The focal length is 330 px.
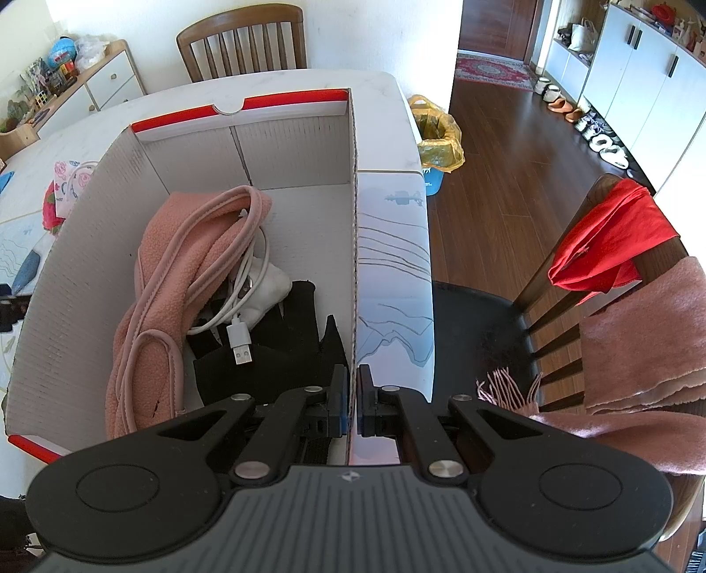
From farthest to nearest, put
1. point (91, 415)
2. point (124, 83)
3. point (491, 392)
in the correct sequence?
1. point (124, 83)
2. point (491, 392)
3. point (91, 415)

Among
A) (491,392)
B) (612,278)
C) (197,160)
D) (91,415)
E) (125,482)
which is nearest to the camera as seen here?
(125,482)

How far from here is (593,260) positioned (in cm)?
32.9

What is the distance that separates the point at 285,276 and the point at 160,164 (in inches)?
7.13

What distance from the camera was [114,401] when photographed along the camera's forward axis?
0.17m

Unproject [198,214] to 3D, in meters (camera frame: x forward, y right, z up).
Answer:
(0.219, -0.110, 0.058)

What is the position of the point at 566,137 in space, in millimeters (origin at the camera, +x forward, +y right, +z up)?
(1518, 1328, 956)

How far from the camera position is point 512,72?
1916 millimetres

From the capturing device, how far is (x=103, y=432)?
0.613 ft

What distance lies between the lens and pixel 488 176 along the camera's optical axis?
1.32 m

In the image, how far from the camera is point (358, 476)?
5.5cm

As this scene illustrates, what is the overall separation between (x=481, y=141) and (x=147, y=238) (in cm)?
165.8

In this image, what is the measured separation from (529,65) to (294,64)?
7.767 ft

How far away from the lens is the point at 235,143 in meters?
0.25

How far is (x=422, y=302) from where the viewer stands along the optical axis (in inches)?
9.56

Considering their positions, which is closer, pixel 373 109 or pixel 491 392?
pixel 373 109

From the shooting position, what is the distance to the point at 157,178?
279 millimetres

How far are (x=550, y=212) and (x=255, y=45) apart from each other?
4.451 feet

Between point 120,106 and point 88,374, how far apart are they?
2.027 ft

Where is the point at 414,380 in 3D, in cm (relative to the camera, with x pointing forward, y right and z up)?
(21.3, 4.4, -5.8)

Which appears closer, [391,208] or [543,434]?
[543,434]

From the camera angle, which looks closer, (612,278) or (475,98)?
(612,278)

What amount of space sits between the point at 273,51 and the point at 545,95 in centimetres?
192.4
